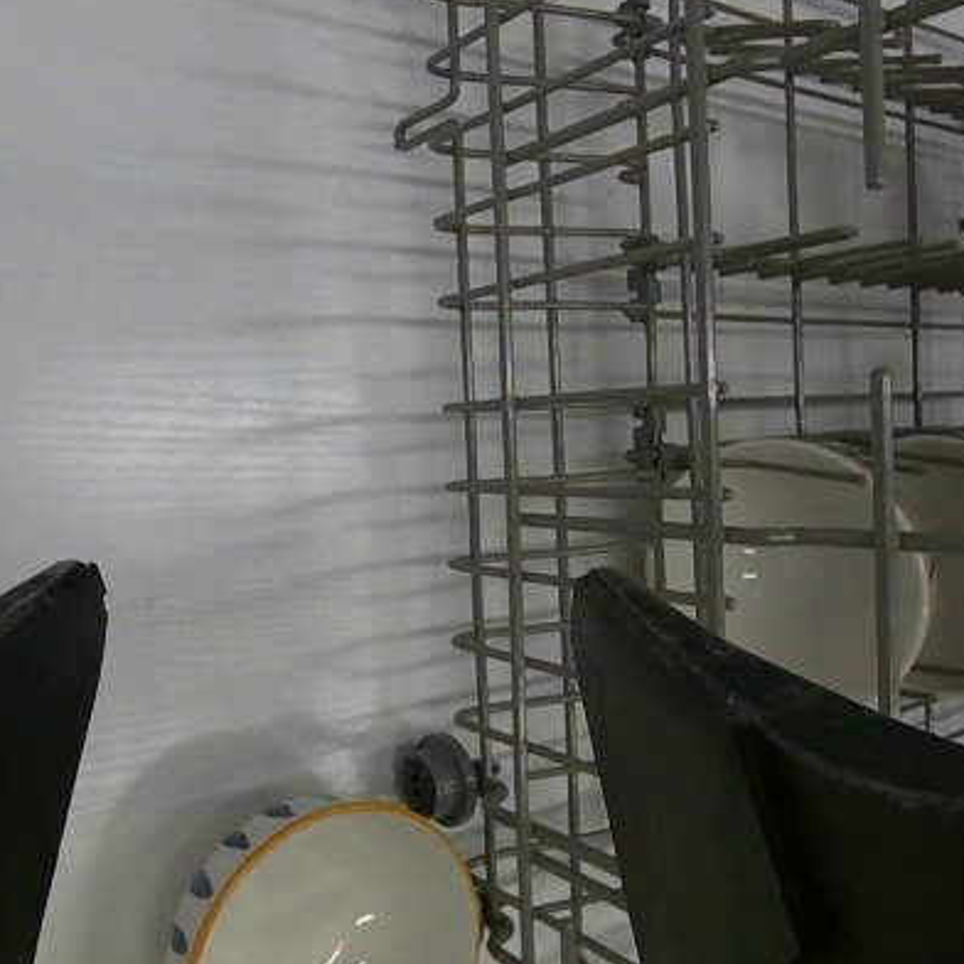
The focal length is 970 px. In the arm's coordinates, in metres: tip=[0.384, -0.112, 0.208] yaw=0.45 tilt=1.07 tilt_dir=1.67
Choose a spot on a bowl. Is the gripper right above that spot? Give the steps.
Bowl: pixel (325, 928)
Where the gripper would land: (47, 563)
Offset right in the image ≈ 0.096 m
Offset up in the image ≈ -0.132 m
Image right, in the arm's axes = (cos(yaw), sin(yaw)) = (cos(0.45), sin(0.45)) = (0.900, 0.435)
Image up, in the arm's axes = (-sin(yaw), cos(yaw)) = (-0.435, 0.900)
Move = offset right * image right + offset up * image up = 0.096 * (0.900, 0.435) + (-0.132) * (-0.435, 0.900) = (0.144, -0.077) m
Target = tip + move = (0.384, -0.112) + (0.144, -0.077) = (0.528, -0.189) m
Distance to move = sqrt(0.144^2 + (-0.077)^2) = 0.163 m
Lined up (within 0.02 m)? 0.163 >= 0.02, so no
